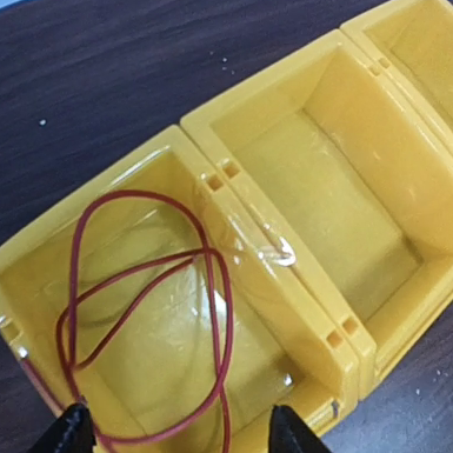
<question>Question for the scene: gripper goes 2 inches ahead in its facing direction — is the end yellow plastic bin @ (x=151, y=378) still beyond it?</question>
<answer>yes</answer>
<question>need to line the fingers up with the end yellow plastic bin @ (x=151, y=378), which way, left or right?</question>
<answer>left</answer>
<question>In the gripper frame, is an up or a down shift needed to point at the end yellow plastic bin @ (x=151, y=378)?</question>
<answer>down</answer>
